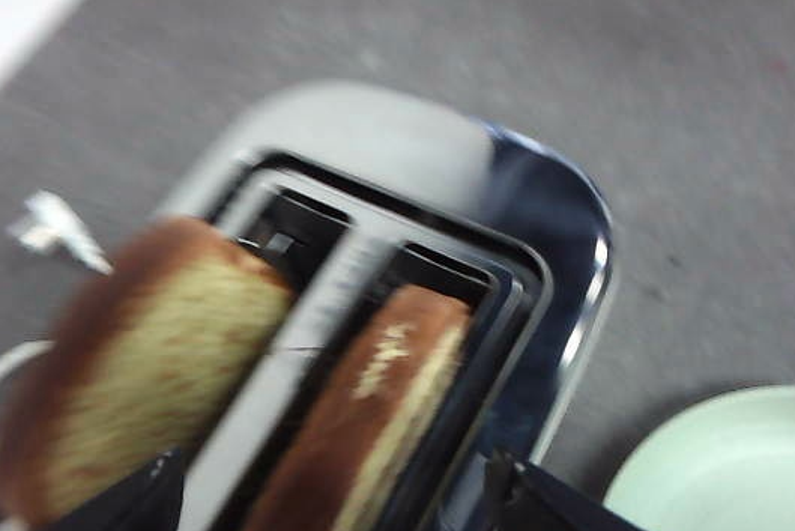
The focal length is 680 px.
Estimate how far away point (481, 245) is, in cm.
22.9
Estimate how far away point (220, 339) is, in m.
0.232
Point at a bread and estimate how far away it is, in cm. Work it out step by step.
Location: (137, 369)
Opposite edges: (21, 523), (232, 241)
Size in the image = √((232 − 21)² + (523 − 241)²) = 352 px
Actual size ≈ 10.5 cm
Depth = focal length × actual size / size in the image = 680 × 10.5 / 352 = 20.3 cm
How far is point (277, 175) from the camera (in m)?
0.259
